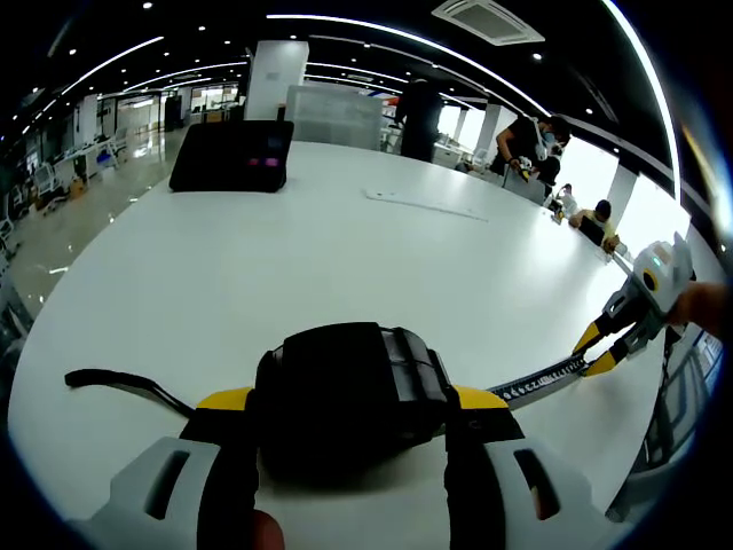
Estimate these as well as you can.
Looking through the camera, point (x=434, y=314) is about 24 cm away.
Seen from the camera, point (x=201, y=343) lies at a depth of 16 cm.
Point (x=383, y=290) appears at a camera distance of 25 cm.
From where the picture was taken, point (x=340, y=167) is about 61 cm away.
